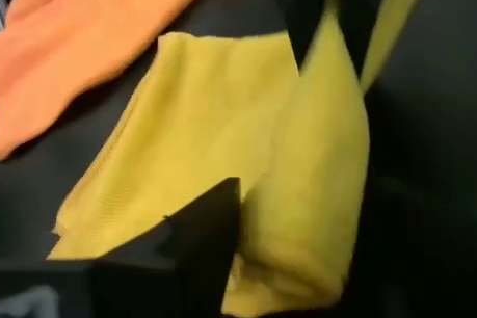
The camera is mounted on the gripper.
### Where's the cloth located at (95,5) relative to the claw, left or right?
Left.

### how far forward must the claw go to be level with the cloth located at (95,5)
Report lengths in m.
0.271 m.

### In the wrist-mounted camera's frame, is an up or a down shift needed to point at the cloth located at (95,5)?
Up.

